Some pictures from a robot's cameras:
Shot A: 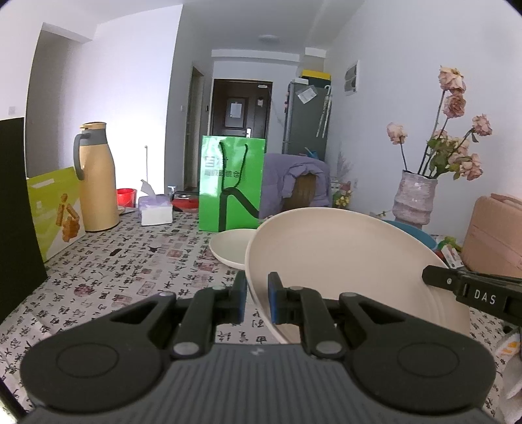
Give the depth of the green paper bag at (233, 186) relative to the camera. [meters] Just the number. 0.705
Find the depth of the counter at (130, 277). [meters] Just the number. 0.461
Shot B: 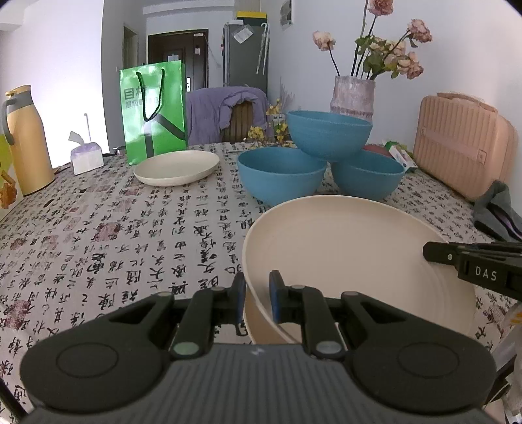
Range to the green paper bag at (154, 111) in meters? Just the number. 0.590
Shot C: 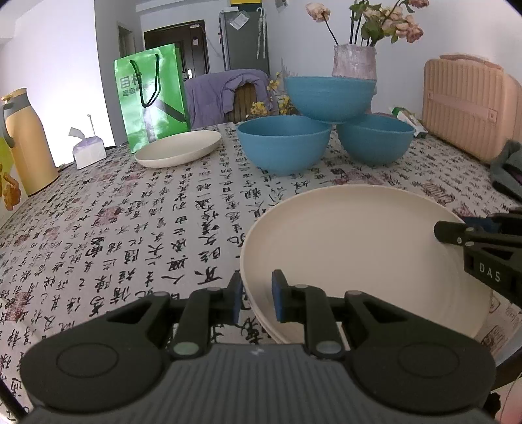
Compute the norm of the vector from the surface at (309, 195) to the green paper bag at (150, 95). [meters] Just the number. 0.562
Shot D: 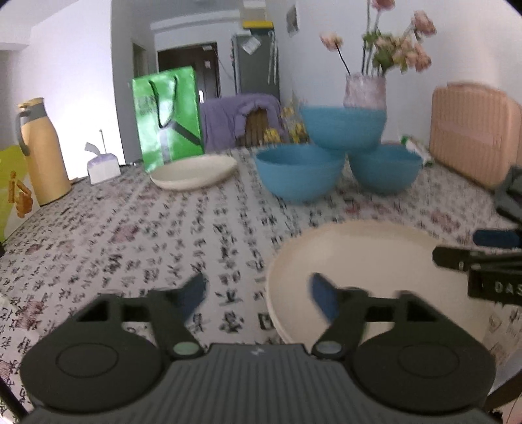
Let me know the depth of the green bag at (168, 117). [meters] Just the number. 0.614
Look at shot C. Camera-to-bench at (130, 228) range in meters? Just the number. 0.303
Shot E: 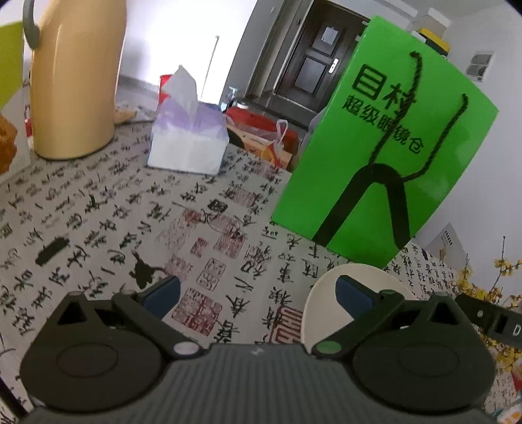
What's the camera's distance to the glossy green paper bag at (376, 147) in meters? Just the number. 0.237
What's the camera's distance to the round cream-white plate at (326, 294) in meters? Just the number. 0.256
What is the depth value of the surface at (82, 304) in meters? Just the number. 0.070
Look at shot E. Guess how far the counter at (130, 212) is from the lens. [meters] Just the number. 0.252
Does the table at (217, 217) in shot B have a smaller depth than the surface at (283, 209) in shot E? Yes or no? No.
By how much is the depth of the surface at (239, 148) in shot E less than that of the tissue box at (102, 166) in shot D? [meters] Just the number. 0.191
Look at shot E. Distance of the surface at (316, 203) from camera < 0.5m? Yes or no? Yes.
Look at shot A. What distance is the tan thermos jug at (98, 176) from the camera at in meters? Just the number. 0.604
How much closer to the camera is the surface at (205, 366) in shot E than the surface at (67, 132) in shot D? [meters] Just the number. 2.300
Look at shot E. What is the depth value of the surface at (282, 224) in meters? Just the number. 0.328
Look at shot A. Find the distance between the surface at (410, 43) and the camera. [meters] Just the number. 1.064
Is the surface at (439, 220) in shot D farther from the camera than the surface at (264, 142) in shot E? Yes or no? No.
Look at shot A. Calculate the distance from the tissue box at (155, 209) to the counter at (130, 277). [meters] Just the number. 0.314
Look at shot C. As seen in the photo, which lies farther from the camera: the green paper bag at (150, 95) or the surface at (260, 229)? green paper bag at (150, 95)
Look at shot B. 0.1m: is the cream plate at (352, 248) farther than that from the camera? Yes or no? Yes.
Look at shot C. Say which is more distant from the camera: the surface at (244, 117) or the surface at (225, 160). surface at (244, 117)
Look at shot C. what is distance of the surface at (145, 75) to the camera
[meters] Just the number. 0.528
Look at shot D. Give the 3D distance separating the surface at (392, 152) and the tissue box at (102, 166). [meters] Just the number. 0.798
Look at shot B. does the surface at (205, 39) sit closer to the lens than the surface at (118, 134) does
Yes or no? No.
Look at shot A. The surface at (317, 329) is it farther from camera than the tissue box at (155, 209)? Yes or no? No.
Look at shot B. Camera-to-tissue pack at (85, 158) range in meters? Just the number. 0.598
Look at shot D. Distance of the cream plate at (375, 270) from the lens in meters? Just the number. 0.220
